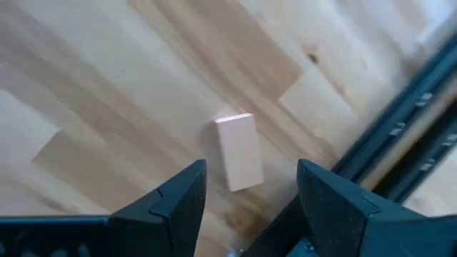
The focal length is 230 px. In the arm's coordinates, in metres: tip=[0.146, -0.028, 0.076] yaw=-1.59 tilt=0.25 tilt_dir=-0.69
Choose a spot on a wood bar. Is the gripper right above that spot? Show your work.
Wood bar: pixel (241, 153)
Spot straight below the gripper: (230, 135)
Offset right in the image ≈ 0.009 m
Offset up in the image ≈ -0.016 m
Image right, in the arm's axes = (cos(yaw), sin(yaw)) = (cos(-1.59), sin(-1.59)) = (-0.019, -1.000)
Image up, in the arm's axes = (-sin(yaw), cos(yaw)) = (1.000, -0.019)
Move = offset right × image right + offset up × image up = 0.009 × (-0.019, -1.000) + (-0.016) × (1.000, -0.019) = (-0.016, -0.009) m
Target = tip + move = (0.146, -0.028) + (-0.016, -0.009) = (0.130, -0.037) m
Length of the move = √((-0.016)² + (-0.009)²) = 0.018 m
Lined up (within 0.02 m)? 0.018 < 0.02, so yes
